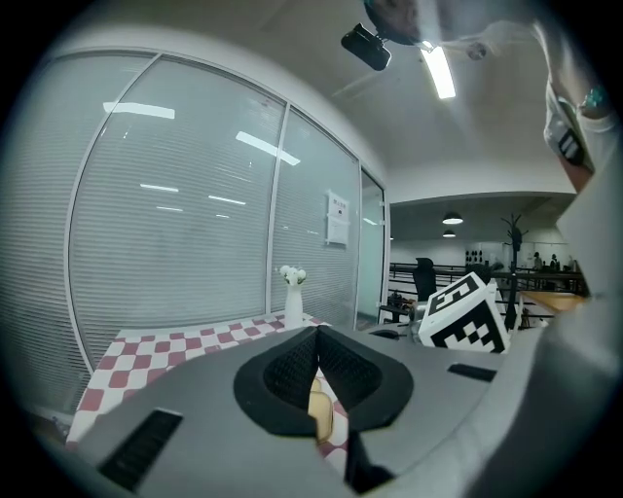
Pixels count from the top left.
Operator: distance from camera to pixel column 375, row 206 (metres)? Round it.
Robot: 1.99 metres
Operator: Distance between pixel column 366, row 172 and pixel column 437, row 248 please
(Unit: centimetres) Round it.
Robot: 354 centimetres
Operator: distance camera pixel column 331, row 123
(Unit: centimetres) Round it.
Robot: 125 centimetres
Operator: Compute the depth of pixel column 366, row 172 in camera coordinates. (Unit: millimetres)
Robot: 1778 millimetres
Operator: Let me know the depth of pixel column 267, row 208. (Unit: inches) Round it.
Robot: 33 inches
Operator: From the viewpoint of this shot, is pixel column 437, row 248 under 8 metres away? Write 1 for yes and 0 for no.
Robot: 1
